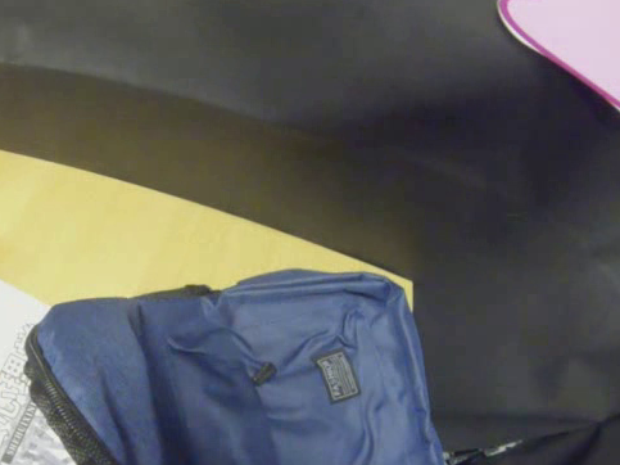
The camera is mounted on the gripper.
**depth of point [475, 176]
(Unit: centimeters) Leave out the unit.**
38.4

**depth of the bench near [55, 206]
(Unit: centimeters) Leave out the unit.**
45.9

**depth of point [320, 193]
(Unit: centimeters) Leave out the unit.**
45.6

